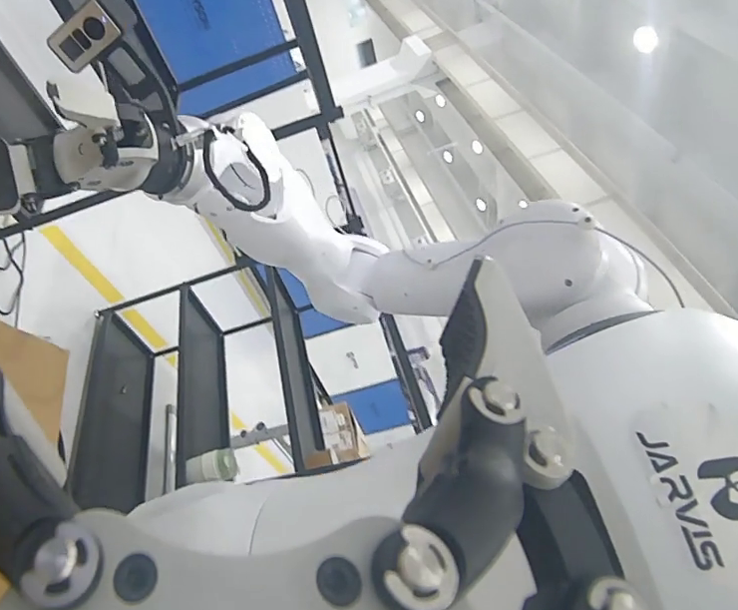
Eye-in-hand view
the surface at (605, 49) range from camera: 469.3 cm
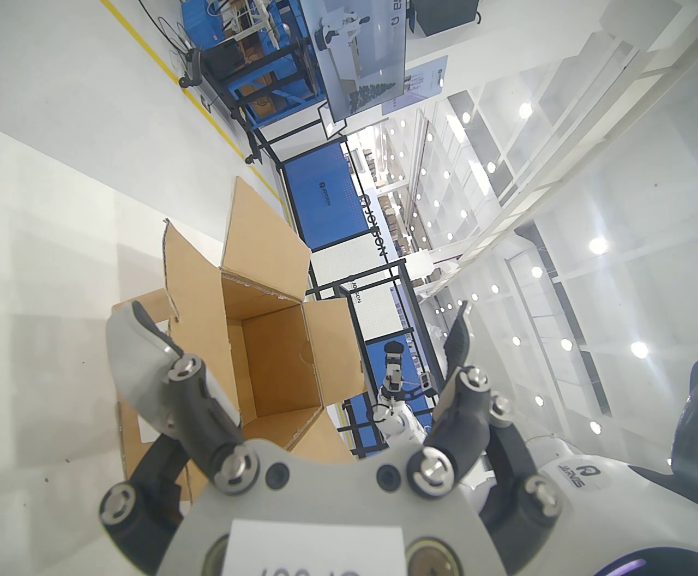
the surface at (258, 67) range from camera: 224.1 cm
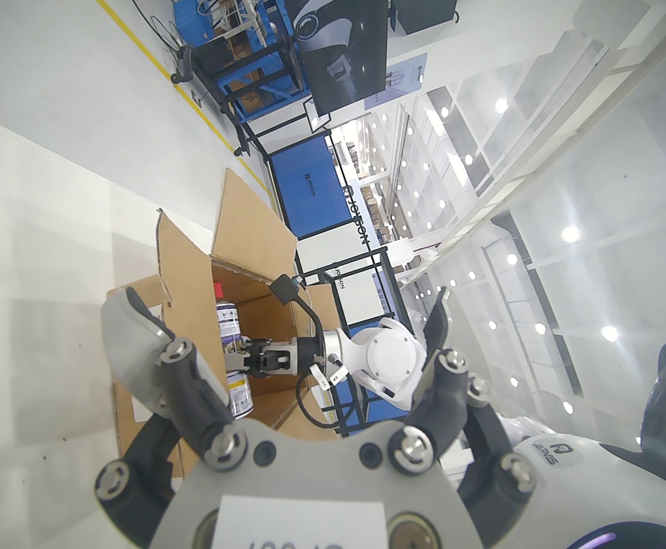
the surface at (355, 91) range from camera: 244.0 cm
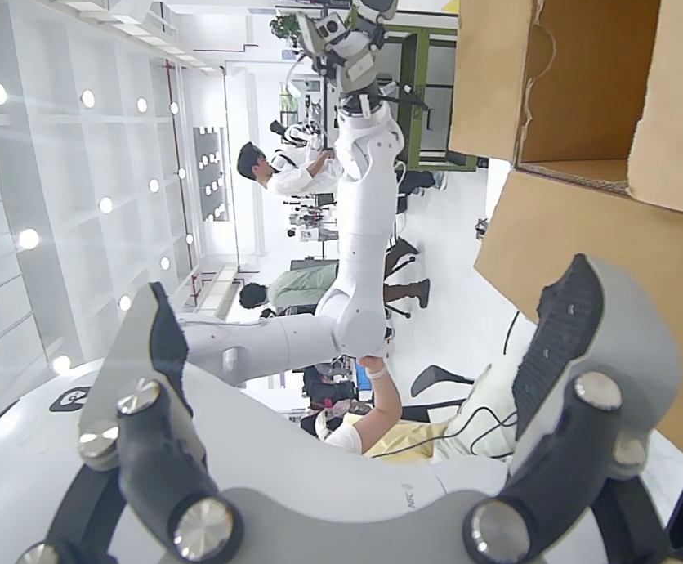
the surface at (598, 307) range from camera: 7.8 cm
